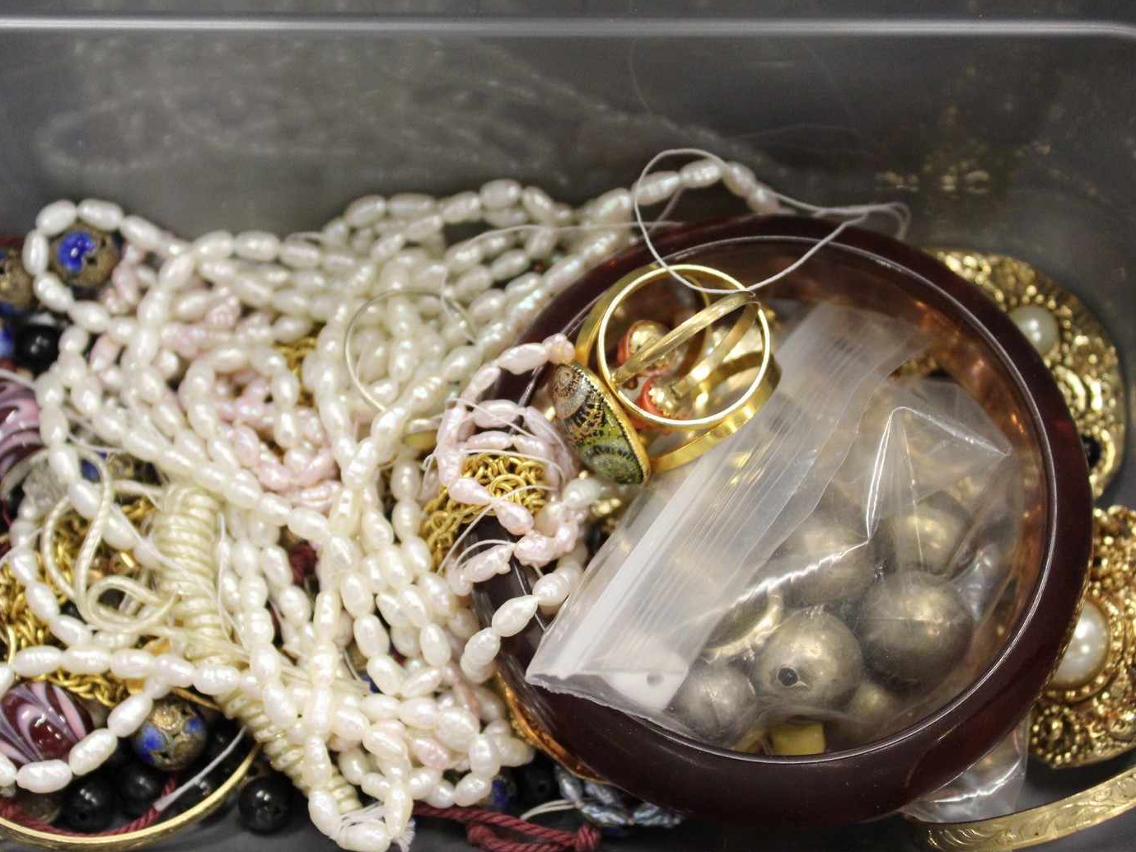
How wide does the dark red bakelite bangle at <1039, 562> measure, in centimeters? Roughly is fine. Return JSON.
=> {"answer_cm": 8}
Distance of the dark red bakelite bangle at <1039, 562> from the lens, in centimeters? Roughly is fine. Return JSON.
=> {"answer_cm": 20}
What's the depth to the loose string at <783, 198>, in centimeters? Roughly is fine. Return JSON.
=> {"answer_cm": 24}
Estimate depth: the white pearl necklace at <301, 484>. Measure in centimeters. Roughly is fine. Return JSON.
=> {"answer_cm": 23}
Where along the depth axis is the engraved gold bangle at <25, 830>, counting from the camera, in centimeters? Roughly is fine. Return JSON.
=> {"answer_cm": 21}
